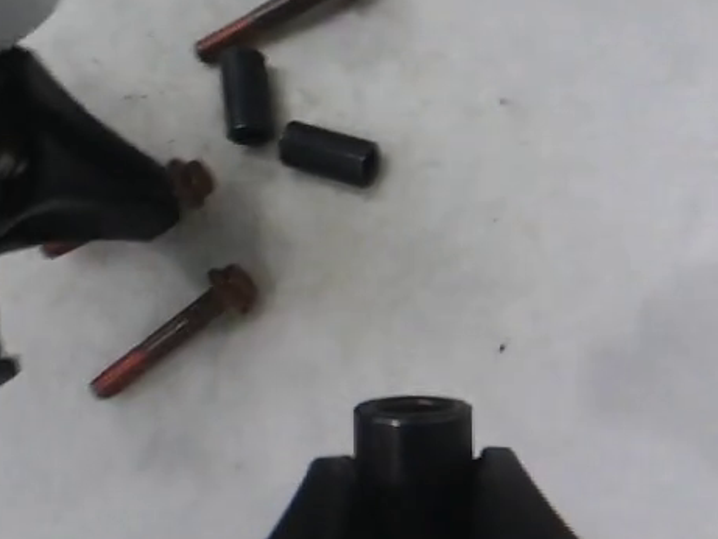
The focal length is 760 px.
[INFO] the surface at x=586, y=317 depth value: 10.2 in
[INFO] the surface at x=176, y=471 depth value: 11.3 in
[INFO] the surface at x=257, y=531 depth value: 10.8 in
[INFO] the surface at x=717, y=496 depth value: 9.3 in
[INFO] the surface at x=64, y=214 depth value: 9.5 in
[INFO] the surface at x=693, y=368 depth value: 9.7 in
